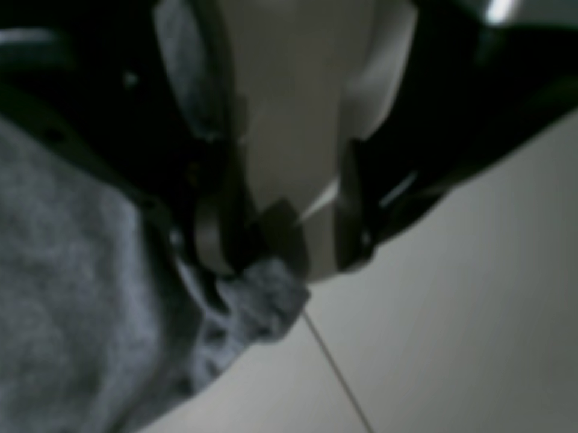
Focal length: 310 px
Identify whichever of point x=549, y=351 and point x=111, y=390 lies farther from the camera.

Point x=549, y=351.

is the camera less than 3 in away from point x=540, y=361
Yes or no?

No.

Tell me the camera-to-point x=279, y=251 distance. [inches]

Roughly 4.9 in.

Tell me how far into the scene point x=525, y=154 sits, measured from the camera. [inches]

Roughly 5.3 in.

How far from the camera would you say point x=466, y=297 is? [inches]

Roughly 5.4 in.

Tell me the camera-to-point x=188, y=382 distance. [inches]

Roughly 4.7 in.

